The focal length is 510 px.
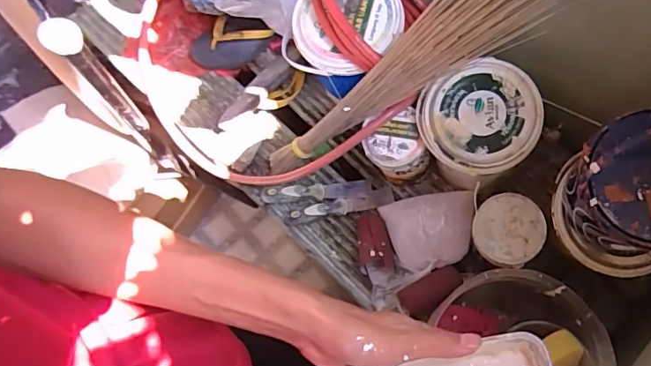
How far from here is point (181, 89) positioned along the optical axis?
107.4cm

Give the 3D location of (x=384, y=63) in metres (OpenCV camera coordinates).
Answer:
(0.088, -0.172, 0.724)

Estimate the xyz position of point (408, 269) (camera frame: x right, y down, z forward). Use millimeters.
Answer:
(143, 143, 832)

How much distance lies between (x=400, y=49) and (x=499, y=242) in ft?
1.034

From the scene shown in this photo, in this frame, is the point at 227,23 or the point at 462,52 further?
the point at 227,23

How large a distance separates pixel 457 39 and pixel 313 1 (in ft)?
0.823

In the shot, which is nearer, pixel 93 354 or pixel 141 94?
pixel 93 354

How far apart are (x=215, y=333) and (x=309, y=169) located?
0.445 meters

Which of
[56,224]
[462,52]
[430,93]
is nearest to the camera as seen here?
[56,224]

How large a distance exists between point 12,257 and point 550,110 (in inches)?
30.75

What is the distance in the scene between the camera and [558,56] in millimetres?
690

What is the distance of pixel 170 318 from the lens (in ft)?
1.542

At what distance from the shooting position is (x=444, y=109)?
29.82 inches

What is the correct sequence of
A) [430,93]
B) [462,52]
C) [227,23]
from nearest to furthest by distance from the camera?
1. [462,52]
2. [430,93]
3. [227,23]

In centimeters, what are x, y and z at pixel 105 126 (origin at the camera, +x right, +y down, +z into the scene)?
(-42.9, -11.5, 112.3)

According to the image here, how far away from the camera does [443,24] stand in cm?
65.4

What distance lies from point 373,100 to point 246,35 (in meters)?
0.372

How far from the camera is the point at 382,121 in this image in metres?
0.808

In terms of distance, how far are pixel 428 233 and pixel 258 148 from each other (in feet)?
1.248

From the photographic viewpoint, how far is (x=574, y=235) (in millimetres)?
666

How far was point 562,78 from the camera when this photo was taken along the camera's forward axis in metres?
0.729

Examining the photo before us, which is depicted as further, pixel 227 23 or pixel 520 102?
pixel 227 23

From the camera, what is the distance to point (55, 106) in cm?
114.4
